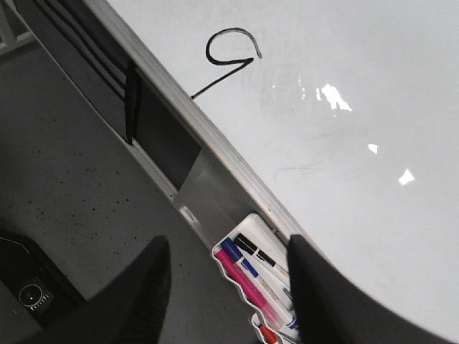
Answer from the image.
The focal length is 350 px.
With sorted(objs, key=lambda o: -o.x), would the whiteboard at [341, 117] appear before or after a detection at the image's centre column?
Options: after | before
before
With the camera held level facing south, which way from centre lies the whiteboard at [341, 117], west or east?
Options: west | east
west
